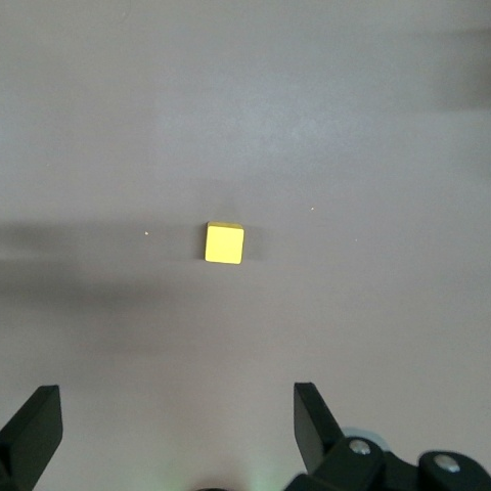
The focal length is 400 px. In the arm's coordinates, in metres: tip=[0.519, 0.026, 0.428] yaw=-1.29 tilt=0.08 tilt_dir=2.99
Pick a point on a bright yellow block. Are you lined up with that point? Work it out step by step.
Bright yellow block: at (225, 237)
Going straight down, the gripper lands at: (203, 232)
Error right in the image ≈ 0.031 m
Error up in the image ≈ 0.000 m
Image right, in the arm's axes = (cos(yaw), sin(yaw)) = (cos(-1.29), sin(-1.29)) = (0.277, -0.961)
Image up, in the arm's axes = (-sin(yaw), cos(yaw)) = (0.961, 0.277)
Move = error right × image right + error up × image up = 0.031 × (0.277, -0.961) + 0.000 × (0.961, 0.277) = (0.009, -0.030) m
New position = tip + move = (0.519, 0.026) + (0.009, -0.030) = (0.528, -0.004) m
Length of the move = √(0.009² + (-0.030)²) = 0.031 m
Lined up (within 0.02 m)? 0.031 ≥ 0.02, so no
